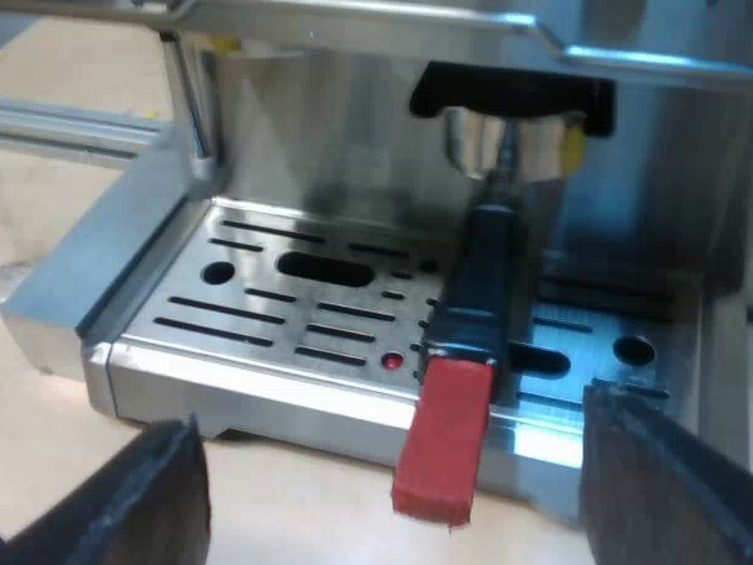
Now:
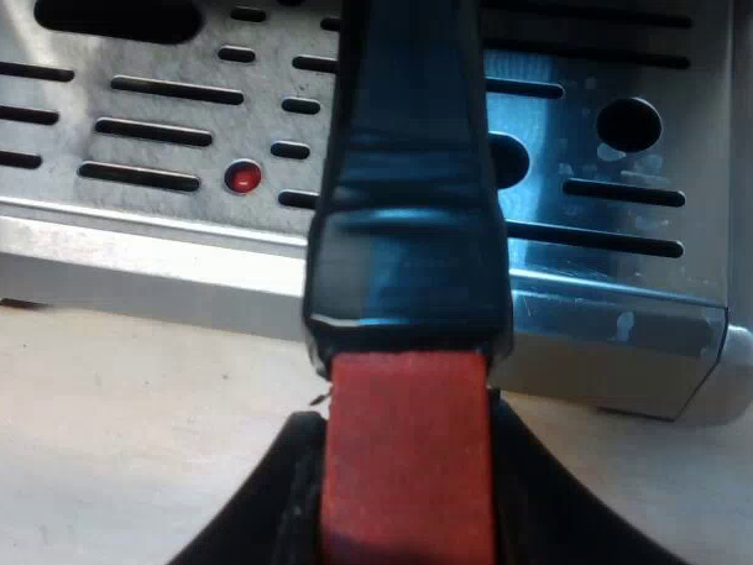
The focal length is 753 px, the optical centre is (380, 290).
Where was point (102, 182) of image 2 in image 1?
[308, 357]
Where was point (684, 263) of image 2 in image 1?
hidden
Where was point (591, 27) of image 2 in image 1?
[611, 296]
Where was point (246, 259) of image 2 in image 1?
[391, 406]
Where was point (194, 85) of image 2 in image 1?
[366, 310]
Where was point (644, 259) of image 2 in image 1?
hidden
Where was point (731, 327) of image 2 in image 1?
hidden
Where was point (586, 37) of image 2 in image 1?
[608, 301]
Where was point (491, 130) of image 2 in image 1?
[546, 347]
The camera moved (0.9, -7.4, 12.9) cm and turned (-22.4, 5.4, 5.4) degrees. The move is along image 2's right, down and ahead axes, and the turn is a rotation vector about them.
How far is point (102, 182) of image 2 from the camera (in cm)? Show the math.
In image 1: (308, 357)
Lens distortion: small
With the camera's turn undone = (308, 357) rotated by (22.4, -5.4, -5.4) degrees = (223, 65)
Shift in x = 223 - 102 = 121 px
Pixels from centre = 223 - 380 = -157 px
Depth = (focal length * move right - pixels from centre * move ahead) / shift = (753 * 0.9 - (-157) * 12.9) / 121 = (677.7 - (-2025.3)) / 121 = 2703 / 121 = 22.3 cm
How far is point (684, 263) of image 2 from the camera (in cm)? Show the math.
In image 1: hidden, so can't triangulate
Depth by eye: about 21.3 cm
